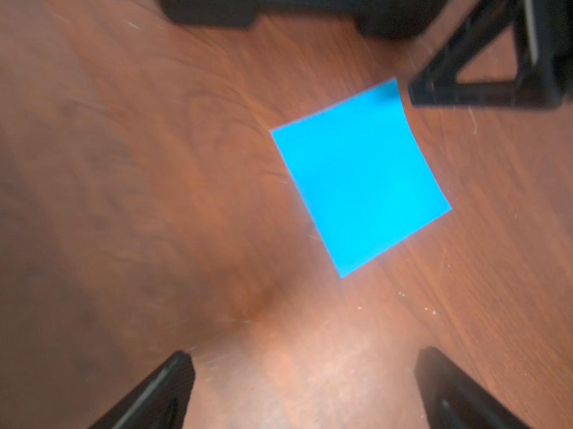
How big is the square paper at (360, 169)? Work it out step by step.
Real size ≈ 11.7 cm
Opposite edges: (333, 106), (393, 245)
Size in the image = √((393 - 333)² + (245 - 106)²) = 151 px
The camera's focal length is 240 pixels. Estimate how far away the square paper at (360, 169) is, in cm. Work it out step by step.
Distance from the camera = focal length × real size / size in the image = 240 × 11.7 / 151 = 18.6 cm
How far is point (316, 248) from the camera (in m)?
0.178
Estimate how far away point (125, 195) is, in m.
0.154
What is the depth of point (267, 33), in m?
0.195
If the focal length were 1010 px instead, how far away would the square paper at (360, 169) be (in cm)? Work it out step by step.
Distance from the camera = focal length × real size / size in the image = 1010 × 11.7 / 151 = 78.3 cm
